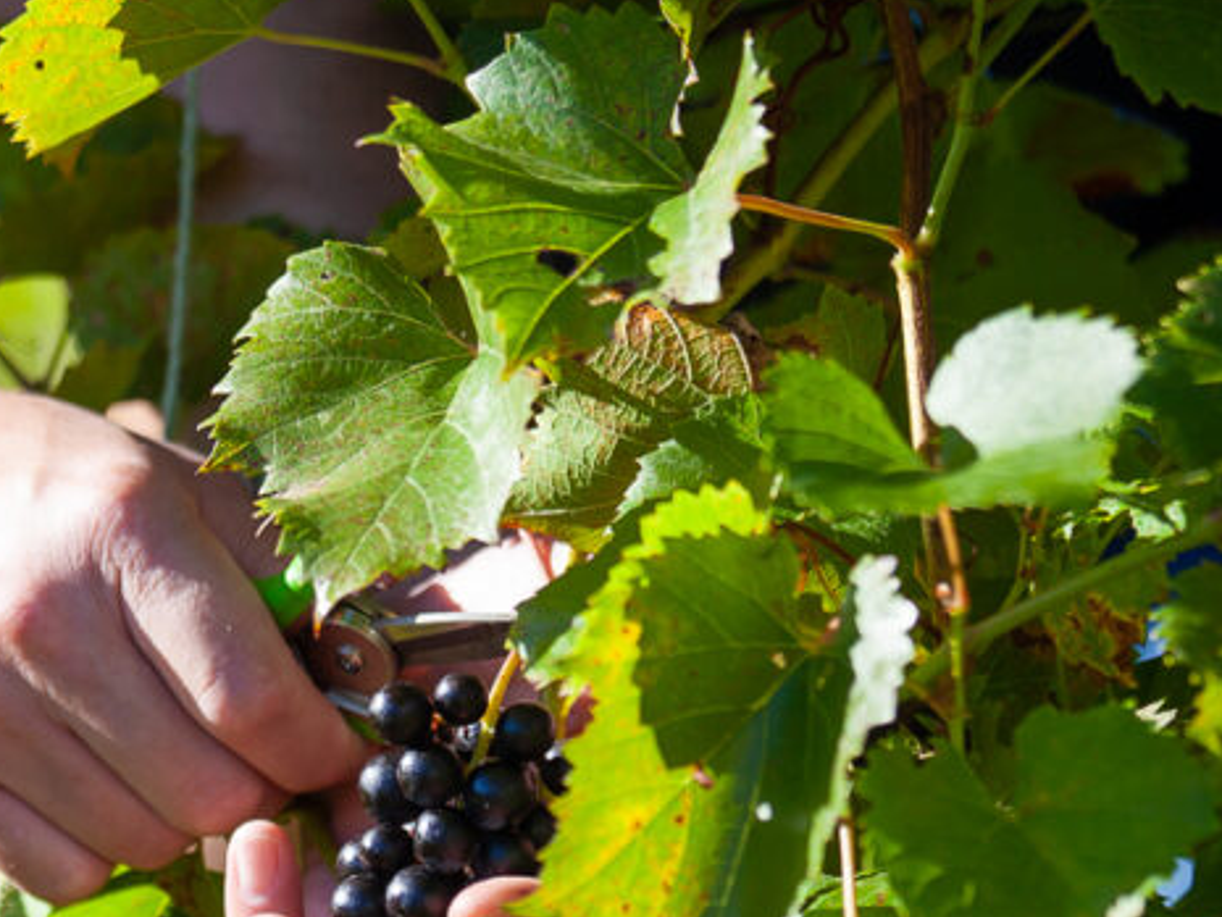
Measured from the camera, is the spot at pixel (1049, 413) farther than the grape bunch in hand at pixel (440, 839)?
no

Compute the depth of the green vine leaf at pixel (716, 731) in camera coordinates. Answer in cm.
68.5

What's the z-distance of the pruning shears at pixel (377, 639) from the camera, in cm?
85.9

How far does the spot at pixel (279, 345) lie from the point of view of this shot, in cm?
76.4

Give the 3D distance separating the grape bunch in hand at pixel (440, 839) and the green vine leaf at pixel (716, 731). Answer in cm.
12.8

the camera and the spot at pixel (815, 652) more than 90cm apart?
no

Depth of the spot at pixel (658, 616) from the viewer, in cm?
67.6

From the pruning shears at pixel (377, 639), how far is the spot at pixel (279, 345), in cm?
11.9

